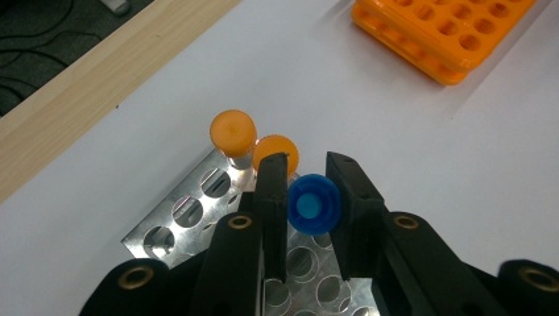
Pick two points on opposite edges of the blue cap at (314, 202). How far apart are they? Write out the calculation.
True span ≈ 1.9 cm
Edge pixels: (314, 174), (314, 235)
Span in pixels = 235 - 174 = 61 px
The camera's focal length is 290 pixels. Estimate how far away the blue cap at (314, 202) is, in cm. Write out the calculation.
Distance = focal length × true span / span in pixels = 290 × 1.9 / 61 = 9.0 cm
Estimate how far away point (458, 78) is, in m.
0.25
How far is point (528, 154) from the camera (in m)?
0.25
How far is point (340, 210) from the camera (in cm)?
8.7
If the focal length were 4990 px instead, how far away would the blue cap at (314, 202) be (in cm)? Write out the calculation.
Distance = focal length × true span / span in pixels = 4990 × 1.9 / 61 = 155.4 cm
